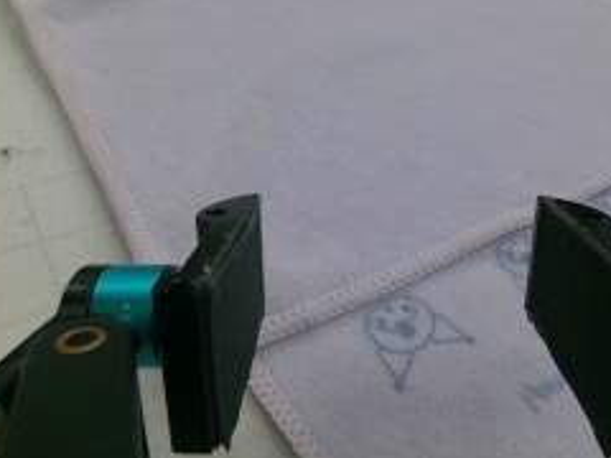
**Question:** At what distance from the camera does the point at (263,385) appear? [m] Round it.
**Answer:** 0.14

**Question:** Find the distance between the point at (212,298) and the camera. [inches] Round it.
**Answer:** 3

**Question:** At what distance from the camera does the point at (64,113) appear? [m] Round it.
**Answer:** 0.20

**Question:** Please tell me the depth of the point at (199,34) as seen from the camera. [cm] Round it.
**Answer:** 25

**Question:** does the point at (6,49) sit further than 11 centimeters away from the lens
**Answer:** Yes

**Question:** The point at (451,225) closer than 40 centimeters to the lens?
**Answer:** Yes

